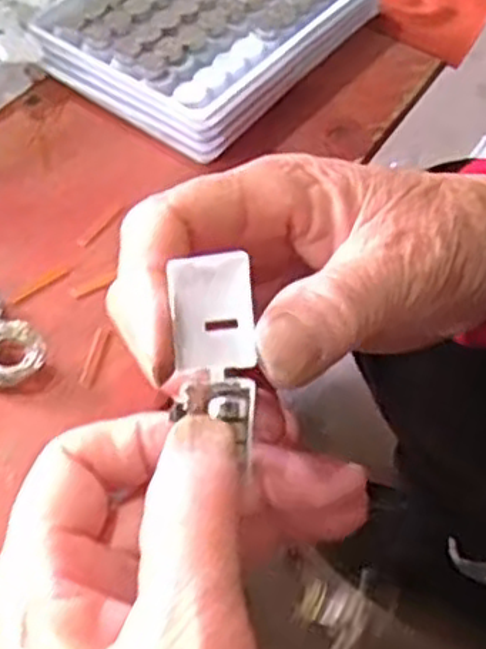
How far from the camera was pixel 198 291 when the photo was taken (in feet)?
0.68

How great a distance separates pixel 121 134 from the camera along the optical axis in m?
0.34

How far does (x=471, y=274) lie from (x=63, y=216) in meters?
0.15

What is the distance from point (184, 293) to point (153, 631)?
7.5cm

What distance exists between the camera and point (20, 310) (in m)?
0.29

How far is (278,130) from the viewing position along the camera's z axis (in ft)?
1.12

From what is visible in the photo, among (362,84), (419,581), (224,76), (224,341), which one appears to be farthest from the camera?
(419,581)

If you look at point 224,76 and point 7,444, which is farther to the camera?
point 224,76

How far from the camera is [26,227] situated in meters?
0.32

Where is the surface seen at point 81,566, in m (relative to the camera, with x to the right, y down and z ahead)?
(-0.035, 0.053, 0.197)

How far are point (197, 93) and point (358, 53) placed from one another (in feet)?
0.30

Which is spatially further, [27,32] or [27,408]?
[27,32]

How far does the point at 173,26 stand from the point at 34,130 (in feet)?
0.23

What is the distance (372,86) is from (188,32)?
85mm

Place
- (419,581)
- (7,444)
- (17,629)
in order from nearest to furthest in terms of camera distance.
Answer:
(17,629)
(7,444)
(419,581)

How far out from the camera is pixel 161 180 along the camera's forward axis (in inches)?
12.92

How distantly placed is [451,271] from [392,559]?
555 mm

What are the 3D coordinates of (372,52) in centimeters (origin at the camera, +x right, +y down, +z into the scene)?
(5.8, -12.1, 37.7)

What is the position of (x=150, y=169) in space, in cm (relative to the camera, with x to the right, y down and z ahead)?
(-3.6, -6.0, 33.3)

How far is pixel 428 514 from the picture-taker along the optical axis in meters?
0.73

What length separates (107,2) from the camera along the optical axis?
0.35 m

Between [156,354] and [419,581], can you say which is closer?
[156,354]

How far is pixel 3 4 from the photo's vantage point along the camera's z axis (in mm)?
341
